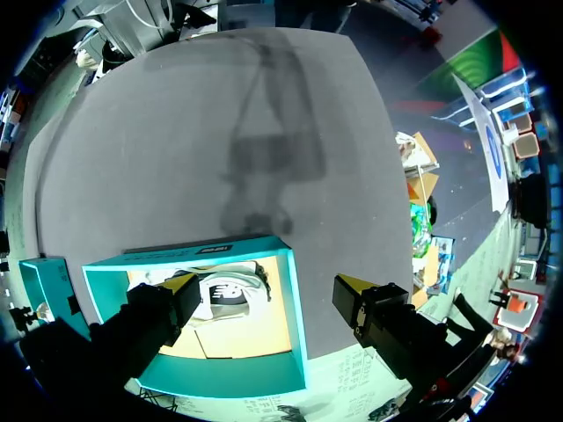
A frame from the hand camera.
Prompt: Is pixel 274,204 further away from the camera than pixel 428,229? True or false?
Response: false

Prompt: depth of pixel 219,123
Round it.
Response: approx. 36 centimeters

Prompt: depth from camera for pixel 337,110
Round it.
Response: approx. 39 centimeters

Prompt: depth of pixel 400,163
Round it.
Response: approx. 41 centimeters

Prompt: Tell me the distance from the viewpoint to pixel 297,51. Round it.
Response: approx. 38 centimeters

Prompt: Guess how far pixel 193,78 is from the lens. Round it.
Response: approx. 35 centimeters

Prompt: Give me the direct distance from pixel 297,51 to pixel 274,204. Round it.
Response: approx. 44 centimeters

